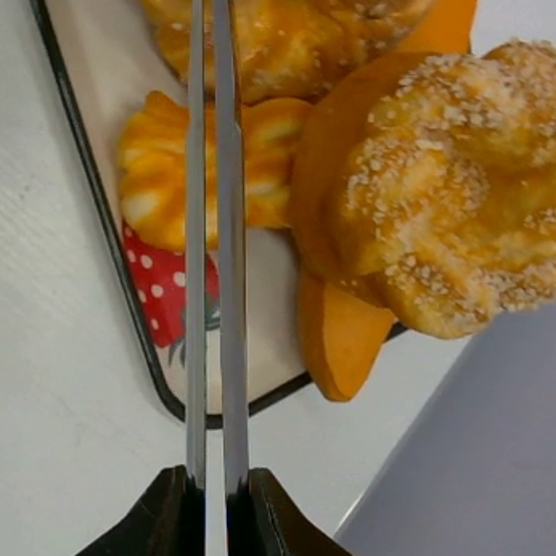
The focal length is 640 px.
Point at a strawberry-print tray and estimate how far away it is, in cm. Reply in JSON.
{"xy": [94, 28], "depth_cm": 28.0}
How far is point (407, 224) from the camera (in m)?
0.223
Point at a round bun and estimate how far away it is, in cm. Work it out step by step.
Pixel: (433, 195)
Opposite edges: (440, 56), (473, 332)
Size in the image = √((473 - 440)² + (332 - 56)²) = 278 px
True size ≈ 10.4 cm
Distance from the camera = focal length · true size / size in the image = 640 · 10.4 / 278 = 23.9 cm
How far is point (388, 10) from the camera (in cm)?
26.9
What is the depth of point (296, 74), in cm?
28.6
